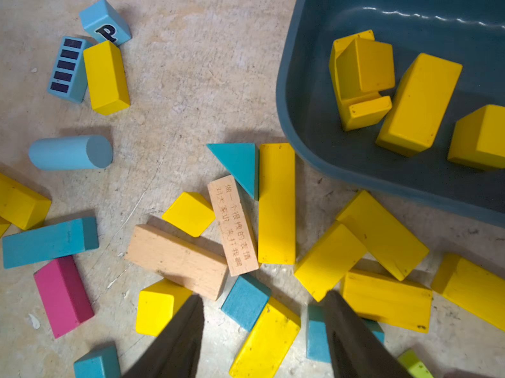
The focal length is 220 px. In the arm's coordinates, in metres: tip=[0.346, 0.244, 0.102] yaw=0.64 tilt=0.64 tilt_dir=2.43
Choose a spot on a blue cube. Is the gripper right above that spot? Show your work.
Blue cube: at (243, 306)
Where the gripper would land: (278, 271)
Offset right in the picture: about -0.027 m
Offset up in the picture: about -0.022 m
Picture right, in the arm's axes = (cos(yaw), sin(yaw)) = (cos(0.64), sin(0.64)) = (0.802, 0.597)
Picture up, in the arm's axes = (-sin(yaw), cos(yaw)) = (-0.597, 0.802)
Move = offset right * picture right + offset up * picture up = -0.027 * (0.802, 0.597) + (-0.022) * (-0.597, 0.802) = (-0.009, -0.034) m
Target = tip + move = (0.346, 0.244) + (-0.009, -0.034) = (0.337, 0.210) m
Distance to move = sqrt((-0.009)^2 + (-0.034)^2) = 0.035 m
Lined up (within 0.02 m)? 0.035 >= 0.02, so no
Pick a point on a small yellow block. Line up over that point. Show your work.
Small yellow block: at (258, 360)
Where the gripper would land: (278, 271)
Offset right in the picture: about -0.014 m
Offset up in the picture: about -0.059 m
Picture right, in the arm's axes = (cos(yaw), sin(yaw)) = (cos(0.64), sin(0.64)) = (0.802, 0.597)
Picture up, in the arm's axes = (-sin(yaw), cos(yaw)) = (-0.597, 0.802)
Move = offset right * picture right + offset up * picture up = -0.014 * (0.802, 0.597) + (-0.059) * (-0.597, 0.802) = (0.024, -0.056) m
Target = tip + move = (0.346, 0.244) + (0.024, -0.056) = (0.370, 0.188) m
Distance to move = sqrt(0.024^2 + (-0.056)^2) = 0.061 m
Lined up before moving (within 0.02 m)? 0.061 >= 0.02, so no
